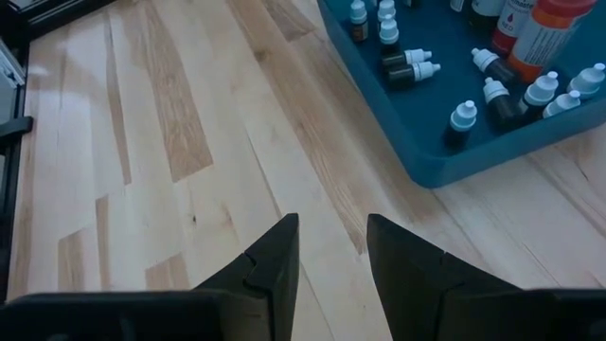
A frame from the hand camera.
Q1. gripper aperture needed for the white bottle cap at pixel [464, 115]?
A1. 1.7 centimeters

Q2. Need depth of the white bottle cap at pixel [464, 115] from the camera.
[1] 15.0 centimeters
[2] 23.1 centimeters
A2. 2

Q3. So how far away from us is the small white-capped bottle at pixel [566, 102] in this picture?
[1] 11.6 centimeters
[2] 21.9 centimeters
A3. 2

